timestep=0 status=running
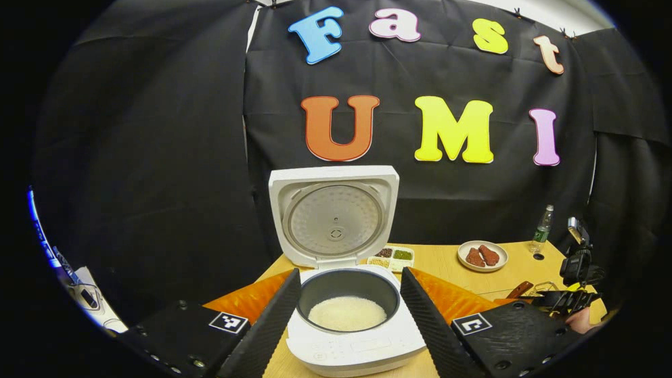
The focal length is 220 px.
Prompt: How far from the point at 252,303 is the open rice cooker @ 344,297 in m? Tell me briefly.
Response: 0.417 m

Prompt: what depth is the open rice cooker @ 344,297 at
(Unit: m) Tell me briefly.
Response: Roughly 0.450 m from the viewpoint.

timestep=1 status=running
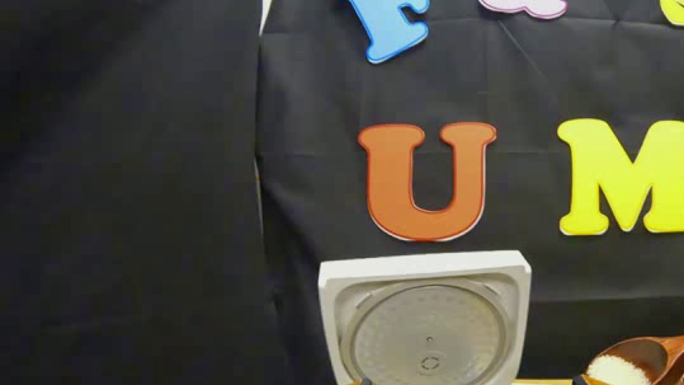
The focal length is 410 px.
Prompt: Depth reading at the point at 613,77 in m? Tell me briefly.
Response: Estimated at 0.734 m.

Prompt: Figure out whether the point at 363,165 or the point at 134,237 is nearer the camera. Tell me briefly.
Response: Going with the point at 134,237.

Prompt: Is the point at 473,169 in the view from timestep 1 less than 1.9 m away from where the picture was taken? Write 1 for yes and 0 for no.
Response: 1

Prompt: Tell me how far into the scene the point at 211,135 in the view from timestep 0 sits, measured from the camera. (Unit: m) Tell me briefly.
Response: Looks like 0.703 m.

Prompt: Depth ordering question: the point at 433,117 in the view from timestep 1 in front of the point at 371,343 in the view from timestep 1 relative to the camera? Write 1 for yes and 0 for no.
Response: 0

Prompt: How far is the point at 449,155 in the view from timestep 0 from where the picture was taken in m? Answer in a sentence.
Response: The camera is 0.763 m from the point at 449,155 in the view from timestep 0.

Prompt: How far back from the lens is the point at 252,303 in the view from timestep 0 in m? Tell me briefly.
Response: Depth: 0.098 m.

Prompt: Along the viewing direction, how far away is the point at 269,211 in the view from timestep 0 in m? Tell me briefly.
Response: Roughly 0.961 m from the viewpoint.

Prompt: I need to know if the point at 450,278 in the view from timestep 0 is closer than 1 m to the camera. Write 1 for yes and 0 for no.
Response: 1

